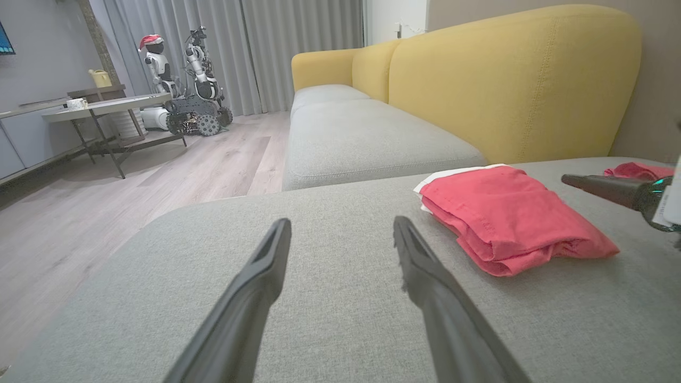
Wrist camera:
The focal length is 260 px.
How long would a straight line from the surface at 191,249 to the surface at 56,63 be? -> About 318.1 cm.
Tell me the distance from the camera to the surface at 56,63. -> About 213.0 cm.
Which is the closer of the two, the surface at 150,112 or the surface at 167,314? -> The surface at 167,314.
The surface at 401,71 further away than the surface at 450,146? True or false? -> True.
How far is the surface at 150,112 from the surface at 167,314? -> About 349.7 cm.
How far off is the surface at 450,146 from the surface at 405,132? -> About 14.9 cm.
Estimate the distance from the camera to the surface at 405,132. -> About 81.4 cm.
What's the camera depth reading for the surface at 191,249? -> About 35.2 cm.
